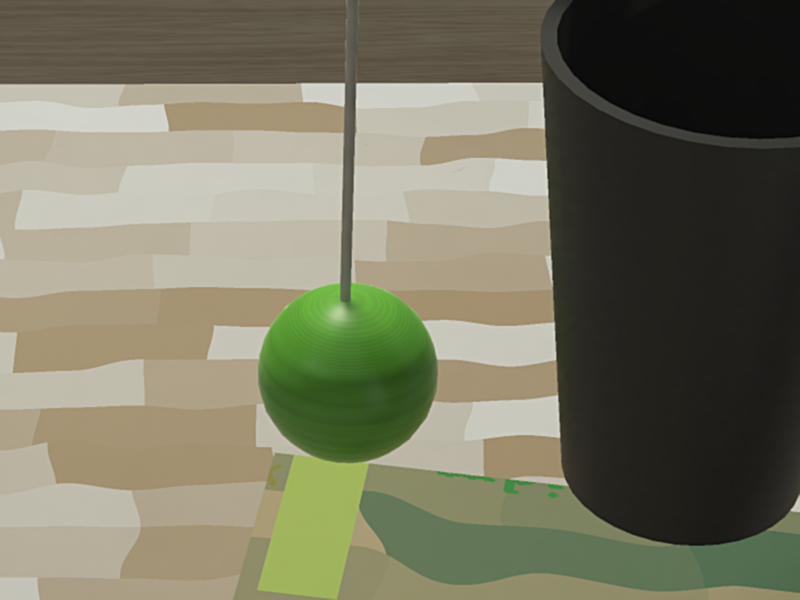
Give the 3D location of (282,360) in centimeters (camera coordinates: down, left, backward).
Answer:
(1.3, 2.5, -55.1)

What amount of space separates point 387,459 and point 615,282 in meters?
0.264

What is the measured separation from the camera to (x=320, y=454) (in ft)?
1.831

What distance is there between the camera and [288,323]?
554 millimetres

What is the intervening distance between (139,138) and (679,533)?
396 millimetres

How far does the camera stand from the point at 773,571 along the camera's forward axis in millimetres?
692

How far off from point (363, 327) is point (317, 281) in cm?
24.8

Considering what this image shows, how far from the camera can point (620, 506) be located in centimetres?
50.6

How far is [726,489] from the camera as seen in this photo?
49.7 cm

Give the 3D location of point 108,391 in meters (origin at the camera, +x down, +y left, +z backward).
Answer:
(0.027, 0.085, -0.747)

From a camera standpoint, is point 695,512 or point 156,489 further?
point 156,489

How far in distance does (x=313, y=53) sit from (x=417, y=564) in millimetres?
1661

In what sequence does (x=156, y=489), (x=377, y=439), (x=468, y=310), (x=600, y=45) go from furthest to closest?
(x=468, y=310) → (x=156, y=489) → (x=377, y=439) → (x=600, y=45)

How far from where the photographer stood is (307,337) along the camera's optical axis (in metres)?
0.549

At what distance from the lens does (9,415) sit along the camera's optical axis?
0.737m

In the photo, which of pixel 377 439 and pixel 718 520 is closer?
pixel 718 520

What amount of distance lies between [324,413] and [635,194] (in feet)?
0.387

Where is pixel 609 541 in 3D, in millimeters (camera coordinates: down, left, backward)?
(66, -57, -700)

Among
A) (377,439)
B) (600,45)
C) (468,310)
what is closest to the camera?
(600,45)

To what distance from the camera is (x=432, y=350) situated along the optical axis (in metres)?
0.560

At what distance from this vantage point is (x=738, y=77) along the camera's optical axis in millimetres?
506

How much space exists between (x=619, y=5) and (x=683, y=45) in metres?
0.018

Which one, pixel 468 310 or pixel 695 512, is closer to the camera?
pixel 695 512
